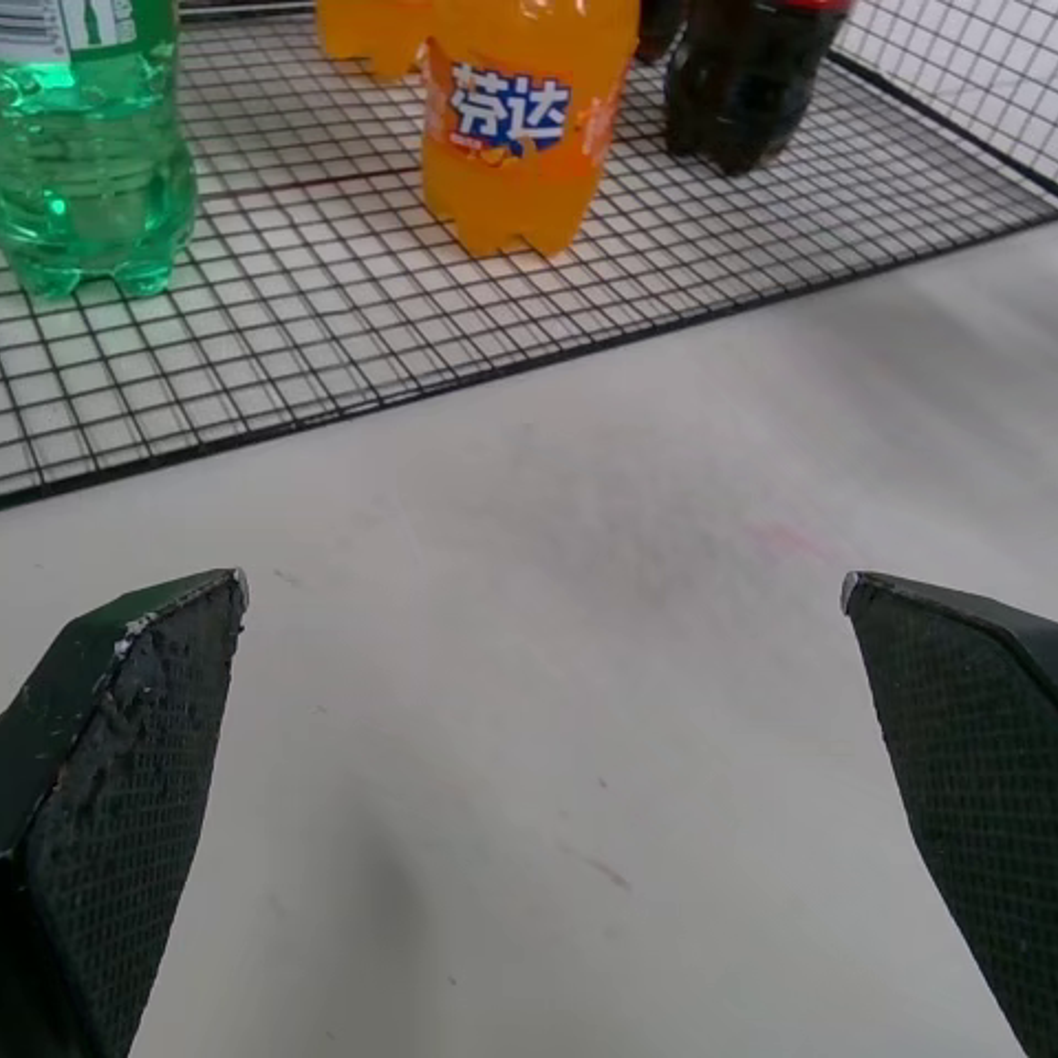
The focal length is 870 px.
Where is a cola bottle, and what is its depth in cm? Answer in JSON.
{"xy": [743, 67], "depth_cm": 32.5}
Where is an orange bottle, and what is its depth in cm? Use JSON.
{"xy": [523, 71], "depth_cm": 24.5}
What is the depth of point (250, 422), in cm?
22.4
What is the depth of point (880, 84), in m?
0.43
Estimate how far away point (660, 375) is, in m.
0.26
